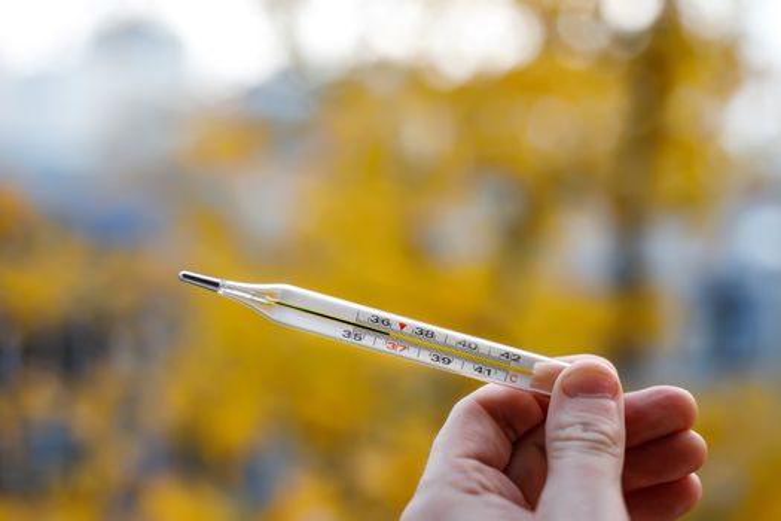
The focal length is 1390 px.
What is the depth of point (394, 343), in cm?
38.3
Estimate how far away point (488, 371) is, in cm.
37.9
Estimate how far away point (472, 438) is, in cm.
37.9
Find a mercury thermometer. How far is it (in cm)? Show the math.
Position in the image: (390, 334)
Endpoints: (179, 274), (554, 378)
Size in pixels = sqrt((554 - 179)**2 + (378 - 274)**2) = 389 px
Real size ~ 10.6 cm
Depth = focal length * real size / size in pixels = 1390 * 10.6 / 389 = 37.9 cm
